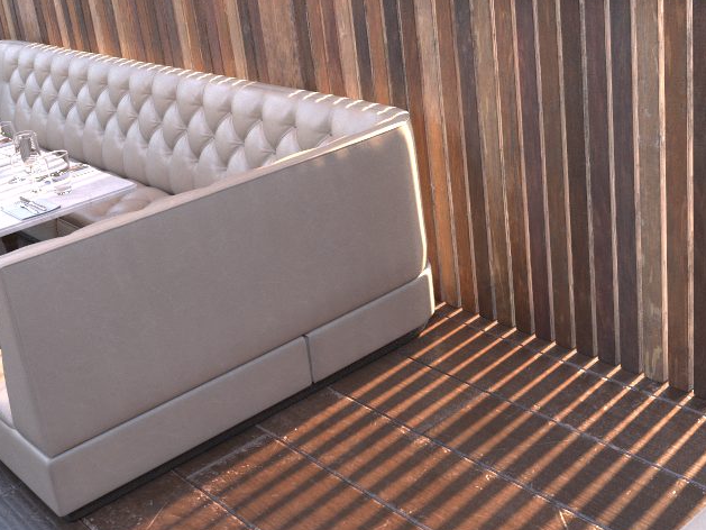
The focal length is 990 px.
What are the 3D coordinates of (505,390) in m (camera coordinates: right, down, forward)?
(0.53, 0.43, 3.46)

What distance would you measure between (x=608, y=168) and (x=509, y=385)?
0.83 metres

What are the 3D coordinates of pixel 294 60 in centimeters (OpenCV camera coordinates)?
(-26, -90, 433)

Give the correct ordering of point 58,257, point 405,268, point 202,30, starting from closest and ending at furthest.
1. point 58,257
2. point 405,268
3. point 202,30

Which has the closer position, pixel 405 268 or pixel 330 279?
pixel 330 279

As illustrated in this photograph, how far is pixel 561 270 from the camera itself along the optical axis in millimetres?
3543

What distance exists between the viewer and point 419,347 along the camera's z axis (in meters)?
3.81

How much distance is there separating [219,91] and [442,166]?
126 cm

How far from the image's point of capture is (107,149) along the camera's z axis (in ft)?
17.6

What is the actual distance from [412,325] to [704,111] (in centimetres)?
142

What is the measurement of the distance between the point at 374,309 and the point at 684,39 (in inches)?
57.7

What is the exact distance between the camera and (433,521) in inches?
113

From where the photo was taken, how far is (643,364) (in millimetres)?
3403

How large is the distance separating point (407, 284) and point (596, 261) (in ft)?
2.40

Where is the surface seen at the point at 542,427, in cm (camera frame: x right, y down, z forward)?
(61, 52, 323)

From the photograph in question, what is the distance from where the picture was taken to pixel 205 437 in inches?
130

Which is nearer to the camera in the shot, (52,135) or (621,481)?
(621,481)

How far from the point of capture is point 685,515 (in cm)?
276

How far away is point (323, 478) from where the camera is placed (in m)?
3.12

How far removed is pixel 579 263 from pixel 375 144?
0.83 m

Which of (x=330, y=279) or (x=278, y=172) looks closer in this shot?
(x=278, y=172)

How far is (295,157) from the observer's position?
131 inches

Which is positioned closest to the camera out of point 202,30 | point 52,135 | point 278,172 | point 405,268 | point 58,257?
point 58,257
